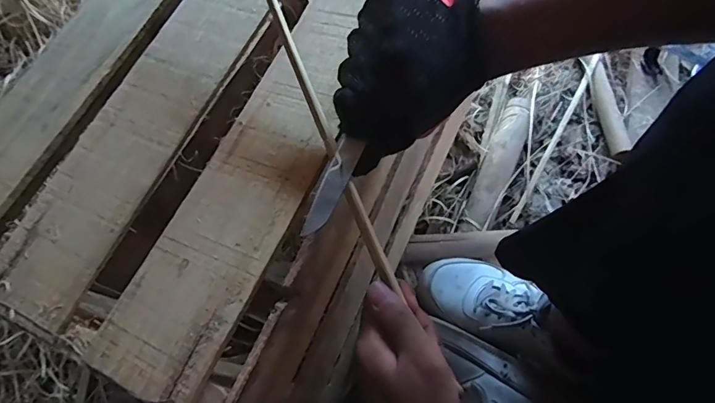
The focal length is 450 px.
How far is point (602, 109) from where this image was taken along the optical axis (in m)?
0.81

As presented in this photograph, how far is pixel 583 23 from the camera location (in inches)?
12.36

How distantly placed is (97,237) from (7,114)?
18.1 cm

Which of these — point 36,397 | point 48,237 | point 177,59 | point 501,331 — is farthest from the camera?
point 36,397

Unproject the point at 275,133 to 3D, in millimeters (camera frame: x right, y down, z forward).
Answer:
(-67, -55, 367)

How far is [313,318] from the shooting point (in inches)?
14.81

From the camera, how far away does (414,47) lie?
0.30 meters

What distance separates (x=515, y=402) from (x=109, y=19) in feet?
1.98

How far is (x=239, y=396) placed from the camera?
0.29m

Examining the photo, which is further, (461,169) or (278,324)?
(461,169)

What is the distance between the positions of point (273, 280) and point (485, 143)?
59.9 centimetres

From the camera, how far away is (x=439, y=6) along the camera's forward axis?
0.31 m

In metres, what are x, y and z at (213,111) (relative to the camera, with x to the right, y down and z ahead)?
(-0.226, -0.141, 0.710)

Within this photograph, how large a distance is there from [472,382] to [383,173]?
28.4cm

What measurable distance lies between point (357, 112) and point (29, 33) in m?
0.74

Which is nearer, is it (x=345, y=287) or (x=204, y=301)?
(x=204, y=301)

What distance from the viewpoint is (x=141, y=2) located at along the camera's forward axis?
0.46m

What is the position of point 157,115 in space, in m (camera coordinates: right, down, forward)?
(-0.173, -0.074, 0.390)

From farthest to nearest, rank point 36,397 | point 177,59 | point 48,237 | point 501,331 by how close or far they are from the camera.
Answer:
point 36,397
point 501,331
point 177,59
point 48,237

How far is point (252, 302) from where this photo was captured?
310 mm

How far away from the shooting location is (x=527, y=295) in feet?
1.84

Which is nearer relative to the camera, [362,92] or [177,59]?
[362,92]

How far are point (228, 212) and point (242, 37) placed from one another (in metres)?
0.17
